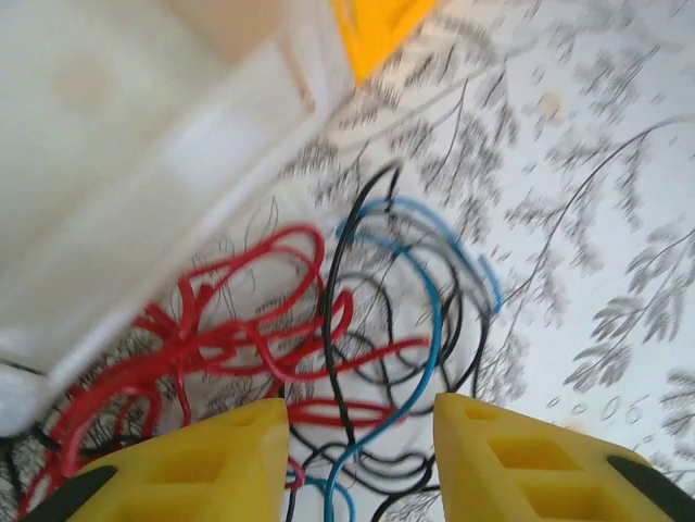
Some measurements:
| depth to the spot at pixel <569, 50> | 17.6 cm. |
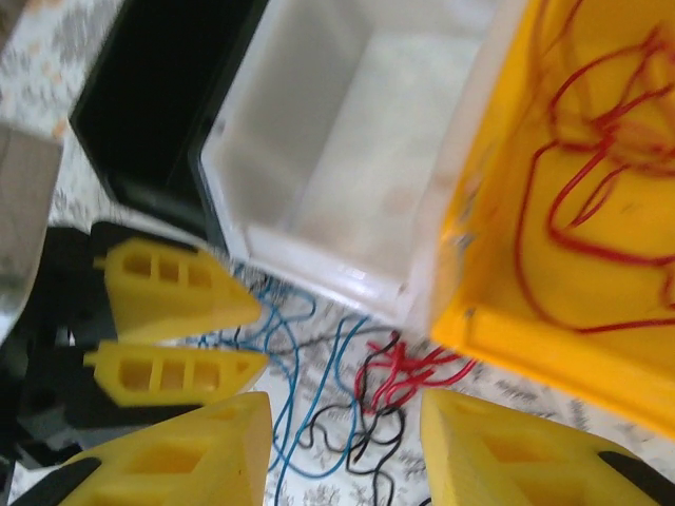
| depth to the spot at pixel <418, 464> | 20.0 cm. |
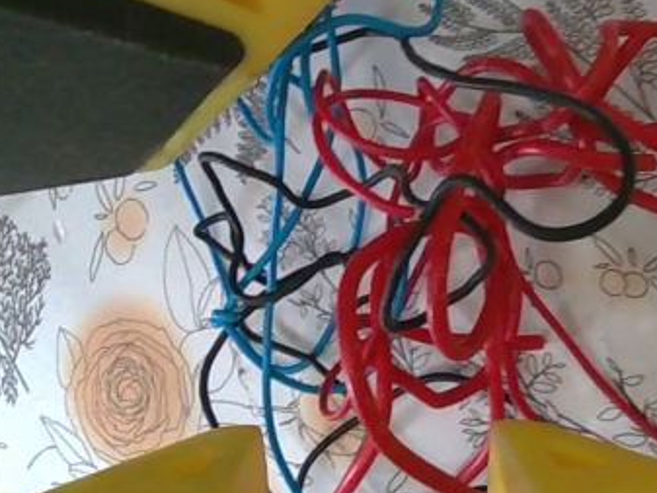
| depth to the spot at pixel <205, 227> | 18.6 cm. |
